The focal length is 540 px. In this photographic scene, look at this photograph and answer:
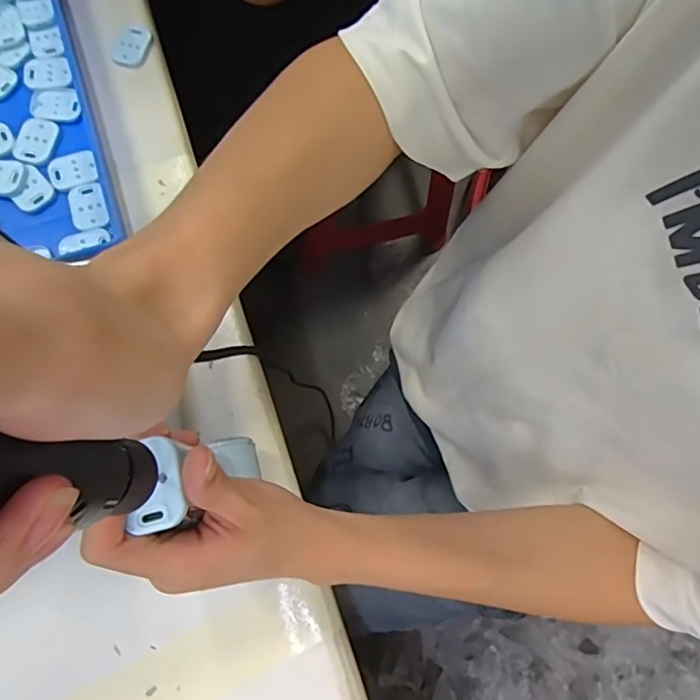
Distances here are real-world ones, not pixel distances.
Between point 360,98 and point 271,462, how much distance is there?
245mm

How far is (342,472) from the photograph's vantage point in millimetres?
536

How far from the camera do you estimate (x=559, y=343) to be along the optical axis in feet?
1.150

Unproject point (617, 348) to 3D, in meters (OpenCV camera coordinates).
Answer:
(0.156, -0.001, 0.316)

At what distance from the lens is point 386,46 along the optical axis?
26.7 cm

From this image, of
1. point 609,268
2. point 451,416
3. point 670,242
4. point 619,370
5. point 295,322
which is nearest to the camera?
point 670,242

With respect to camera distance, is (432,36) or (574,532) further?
(574,532)

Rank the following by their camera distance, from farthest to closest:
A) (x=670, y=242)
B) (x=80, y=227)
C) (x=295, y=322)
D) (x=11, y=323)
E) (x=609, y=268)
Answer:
1. (x=295, y=322)
2. (x=80, y=227)
3. (x=609, y=268)
4. (x=670, y=242)
5. (x=11, y=323)

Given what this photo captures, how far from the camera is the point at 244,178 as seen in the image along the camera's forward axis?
0.195 metres

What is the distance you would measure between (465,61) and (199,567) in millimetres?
263

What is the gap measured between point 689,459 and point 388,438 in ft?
0.959

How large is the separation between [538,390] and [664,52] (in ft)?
0.761

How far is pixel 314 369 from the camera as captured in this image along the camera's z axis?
1139 mm

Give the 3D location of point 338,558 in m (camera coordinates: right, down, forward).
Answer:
(-0.006, 0.113, 0.293)

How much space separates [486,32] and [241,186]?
0.138 m

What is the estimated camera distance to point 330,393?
115.0 centimetres

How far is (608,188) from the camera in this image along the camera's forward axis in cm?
25.6

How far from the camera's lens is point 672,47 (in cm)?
20.7

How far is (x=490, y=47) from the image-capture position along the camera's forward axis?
244 millimetres

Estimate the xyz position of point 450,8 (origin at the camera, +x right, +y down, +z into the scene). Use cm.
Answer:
(4.6, -15.5, 24.6)

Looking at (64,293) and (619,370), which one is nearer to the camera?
(64,293)

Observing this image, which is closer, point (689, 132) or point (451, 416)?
point (689, 132)

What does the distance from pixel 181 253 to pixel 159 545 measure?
0.464ft
